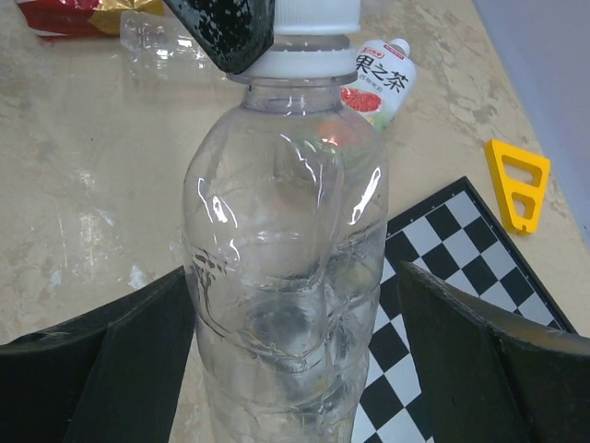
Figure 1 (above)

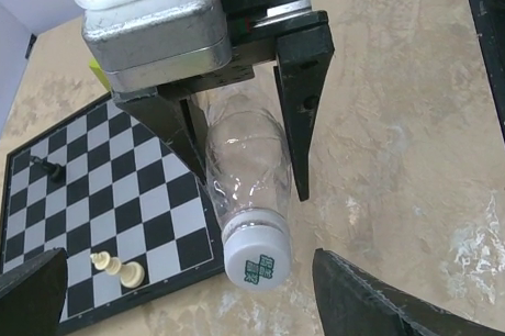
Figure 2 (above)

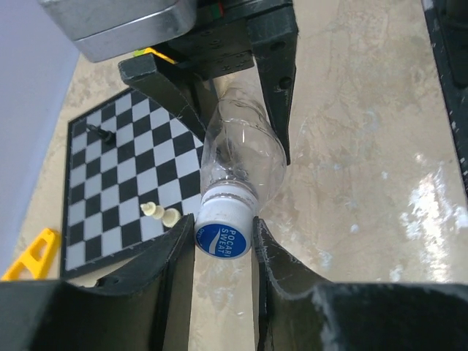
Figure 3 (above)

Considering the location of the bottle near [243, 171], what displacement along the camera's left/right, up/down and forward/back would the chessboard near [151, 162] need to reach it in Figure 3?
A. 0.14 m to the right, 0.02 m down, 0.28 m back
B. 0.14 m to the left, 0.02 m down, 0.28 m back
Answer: A
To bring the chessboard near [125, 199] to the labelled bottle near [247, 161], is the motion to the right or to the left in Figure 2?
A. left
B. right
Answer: B
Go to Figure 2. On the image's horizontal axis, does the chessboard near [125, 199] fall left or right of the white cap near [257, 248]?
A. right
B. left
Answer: B
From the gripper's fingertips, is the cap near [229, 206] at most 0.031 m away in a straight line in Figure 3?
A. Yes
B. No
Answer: A
